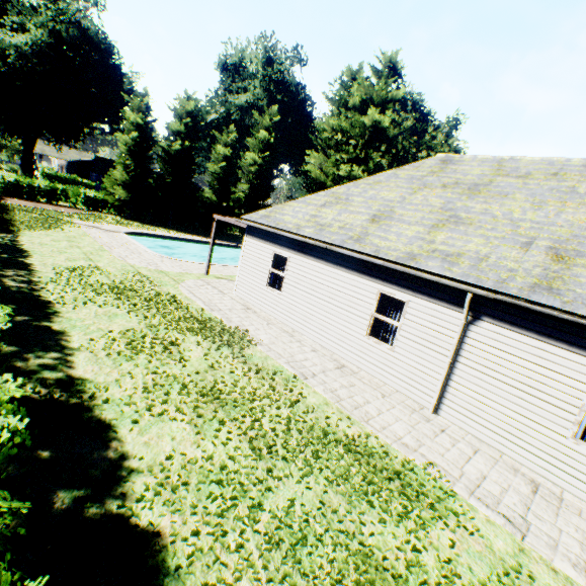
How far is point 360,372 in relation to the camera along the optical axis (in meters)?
9.73

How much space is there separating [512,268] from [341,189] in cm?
764

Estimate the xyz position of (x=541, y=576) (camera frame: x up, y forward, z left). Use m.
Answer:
(-3.94, 4.54, -3.47)

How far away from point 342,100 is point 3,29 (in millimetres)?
36206

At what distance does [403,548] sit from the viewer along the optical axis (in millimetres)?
4417

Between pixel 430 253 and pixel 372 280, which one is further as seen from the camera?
pixel 372 280

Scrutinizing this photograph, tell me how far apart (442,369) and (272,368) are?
14.4 ft

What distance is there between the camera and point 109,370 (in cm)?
679

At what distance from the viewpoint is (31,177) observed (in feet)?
145

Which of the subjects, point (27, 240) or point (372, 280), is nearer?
point (372, 280)

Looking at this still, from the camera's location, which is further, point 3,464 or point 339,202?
point 339,202

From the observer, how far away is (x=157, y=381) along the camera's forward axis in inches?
272

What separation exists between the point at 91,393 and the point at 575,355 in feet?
30.5

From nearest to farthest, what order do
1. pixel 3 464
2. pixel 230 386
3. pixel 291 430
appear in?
pixel 3 464 < pixel 291 430 < pixel 230 386

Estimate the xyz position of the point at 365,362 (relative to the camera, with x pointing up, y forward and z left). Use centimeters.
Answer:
(-212, 986, -222)

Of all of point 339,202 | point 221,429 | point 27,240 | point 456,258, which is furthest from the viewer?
point 27,240

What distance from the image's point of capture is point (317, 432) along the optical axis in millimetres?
6432

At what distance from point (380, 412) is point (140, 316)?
24.4 feet

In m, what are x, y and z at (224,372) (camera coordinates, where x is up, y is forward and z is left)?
(-1.93, 7.88, 1.66)

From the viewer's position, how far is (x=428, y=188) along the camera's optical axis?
11.4 m

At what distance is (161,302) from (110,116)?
50960mm

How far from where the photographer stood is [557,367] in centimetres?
661

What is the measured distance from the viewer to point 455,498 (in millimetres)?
5607
